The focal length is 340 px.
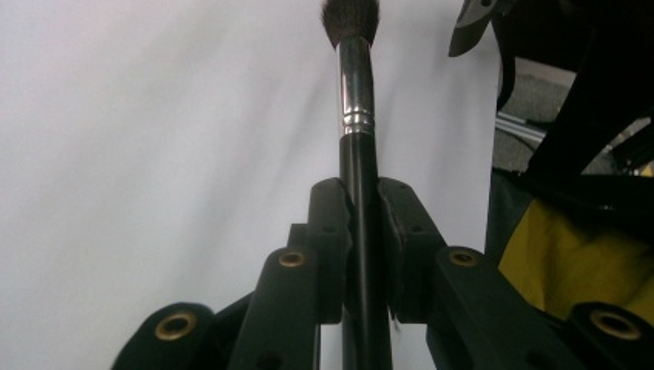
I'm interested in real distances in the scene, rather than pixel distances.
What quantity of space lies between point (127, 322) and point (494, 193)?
29.9cm

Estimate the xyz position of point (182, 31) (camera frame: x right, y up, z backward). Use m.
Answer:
(-0.116, 0.123, -0.266)

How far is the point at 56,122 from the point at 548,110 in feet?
4.846

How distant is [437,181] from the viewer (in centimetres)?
22.5

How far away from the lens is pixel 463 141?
24.8 cm

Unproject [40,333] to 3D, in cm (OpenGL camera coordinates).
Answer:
(-12.6, -6.6, -14.6)

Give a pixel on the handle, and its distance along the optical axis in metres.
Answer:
(358, 255), 0.083 metres

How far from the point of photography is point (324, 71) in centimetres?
26.6

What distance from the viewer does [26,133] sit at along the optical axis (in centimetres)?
19.7

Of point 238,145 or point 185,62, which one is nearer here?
point 238,145

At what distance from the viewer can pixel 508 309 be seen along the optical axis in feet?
0.173

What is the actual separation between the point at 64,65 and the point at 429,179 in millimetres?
263

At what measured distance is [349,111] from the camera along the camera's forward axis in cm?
10.1

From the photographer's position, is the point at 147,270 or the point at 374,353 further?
the point at 147,270

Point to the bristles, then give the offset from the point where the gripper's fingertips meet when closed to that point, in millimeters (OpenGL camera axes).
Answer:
(350, 20), offset (-1, 67, -7)

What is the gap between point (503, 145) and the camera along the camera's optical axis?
3.713 ft

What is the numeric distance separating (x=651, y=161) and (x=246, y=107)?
1328mm

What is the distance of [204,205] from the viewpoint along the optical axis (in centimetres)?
19.0

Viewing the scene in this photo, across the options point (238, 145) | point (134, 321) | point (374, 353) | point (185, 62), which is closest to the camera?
point (374, 353)
